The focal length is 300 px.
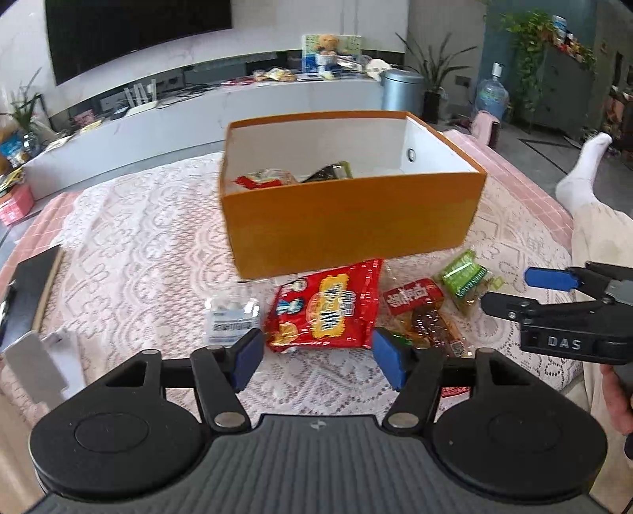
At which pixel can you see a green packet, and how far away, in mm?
(467, 276), 281 mm

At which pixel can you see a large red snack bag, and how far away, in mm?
(325, 308), 248 mm

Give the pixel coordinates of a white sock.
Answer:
(582, 178)

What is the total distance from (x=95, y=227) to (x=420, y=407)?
540 millimetres

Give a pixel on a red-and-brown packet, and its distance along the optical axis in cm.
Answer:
[419,312], 29.0 cm

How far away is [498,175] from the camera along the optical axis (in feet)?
1.72

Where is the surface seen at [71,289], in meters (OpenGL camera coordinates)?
(-0.350, -0.037, -0.310)

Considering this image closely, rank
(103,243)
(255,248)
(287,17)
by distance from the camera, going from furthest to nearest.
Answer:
1. (287,17)
2. (103,243)
3. (255,248)

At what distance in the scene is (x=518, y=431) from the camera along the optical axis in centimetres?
4.8

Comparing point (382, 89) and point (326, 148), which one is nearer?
point (326, 148)

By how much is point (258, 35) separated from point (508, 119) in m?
2.25

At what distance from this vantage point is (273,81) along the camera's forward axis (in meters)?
1.50

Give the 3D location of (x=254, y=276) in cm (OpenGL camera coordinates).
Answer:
(-7.0, -1.5, -32.5)

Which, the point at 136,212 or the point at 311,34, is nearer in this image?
the point at 136,212

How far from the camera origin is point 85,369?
0.771 feet

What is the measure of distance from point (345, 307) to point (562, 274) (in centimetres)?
19.0

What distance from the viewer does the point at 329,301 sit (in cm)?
25.0

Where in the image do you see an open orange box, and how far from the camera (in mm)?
(348,221), 293 mm

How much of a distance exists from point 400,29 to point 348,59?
19.36 inches

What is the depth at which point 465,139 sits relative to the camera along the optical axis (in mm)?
636

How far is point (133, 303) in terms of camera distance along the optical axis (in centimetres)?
30.1

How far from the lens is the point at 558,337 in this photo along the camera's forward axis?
0.13m
